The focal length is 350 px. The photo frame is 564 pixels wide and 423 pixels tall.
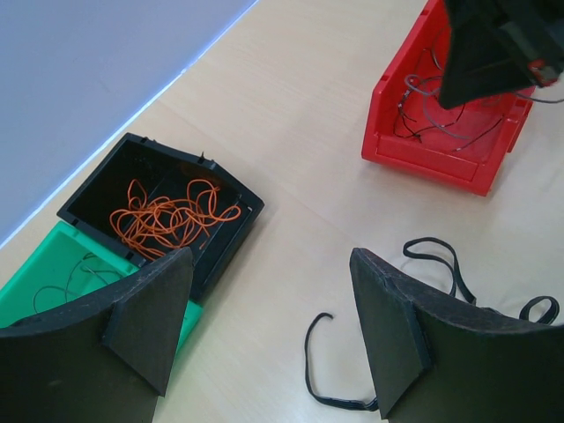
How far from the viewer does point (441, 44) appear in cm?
37.3

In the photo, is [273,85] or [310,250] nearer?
[310,250]

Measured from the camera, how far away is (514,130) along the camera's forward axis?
0.270 m

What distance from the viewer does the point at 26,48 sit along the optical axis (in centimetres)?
39.9

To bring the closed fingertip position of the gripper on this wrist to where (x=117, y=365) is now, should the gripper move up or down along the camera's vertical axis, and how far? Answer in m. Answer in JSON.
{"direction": "down", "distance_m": 0.021}

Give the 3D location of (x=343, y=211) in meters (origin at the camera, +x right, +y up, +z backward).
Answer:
(0.061, 0.006, -0.358)

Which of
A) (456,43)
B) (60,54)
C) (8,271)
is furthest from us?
(8,271)

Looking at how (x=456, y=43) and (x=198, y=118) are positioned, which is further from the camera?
(x=198, y=118)

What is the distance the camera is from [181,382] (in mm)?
329

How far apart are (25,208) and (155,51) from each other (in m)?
0.298

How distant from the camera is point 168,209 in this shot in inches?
16.32

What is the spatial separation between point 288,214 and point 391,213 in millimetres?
107

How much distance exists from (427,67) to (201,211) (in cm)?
29.9

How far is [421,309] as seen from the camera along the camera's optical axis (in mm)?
79

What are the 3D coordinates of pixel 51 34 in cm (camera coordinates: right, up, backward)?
(-27.9, 21.8, -40.9)

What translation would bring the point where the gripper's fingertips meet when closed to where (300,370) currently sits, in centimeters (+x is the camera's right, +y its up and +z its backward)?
(2.0, -11.9, -15.3)

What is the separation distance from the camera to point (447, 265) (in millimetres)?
304

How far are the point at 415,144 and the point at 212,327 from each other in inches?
10.33

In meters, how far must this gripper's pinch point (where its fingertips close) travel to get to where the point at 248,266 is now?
0.219

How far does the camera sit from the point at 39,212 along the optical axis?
1.649ft

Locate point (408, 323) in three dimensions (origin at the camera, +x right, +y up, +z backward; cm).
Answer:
(3.0, -2.6, -8.3)

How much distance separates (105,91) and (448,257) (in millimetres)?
490

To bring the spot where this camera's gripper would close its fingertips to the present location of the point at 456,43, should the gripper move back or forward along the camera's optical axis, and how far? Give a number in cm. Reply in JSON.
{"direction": "forward", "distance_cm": 7.6}

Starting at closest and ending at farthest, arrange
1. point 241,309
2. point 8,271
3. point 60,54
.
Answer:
point 241,309, point 60,54, point 8,271

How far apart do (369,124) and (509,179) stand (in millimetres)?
141

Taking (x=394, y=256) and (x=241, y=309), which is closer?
(x=394, y=256)

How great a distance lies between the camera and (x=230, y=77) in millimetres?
506
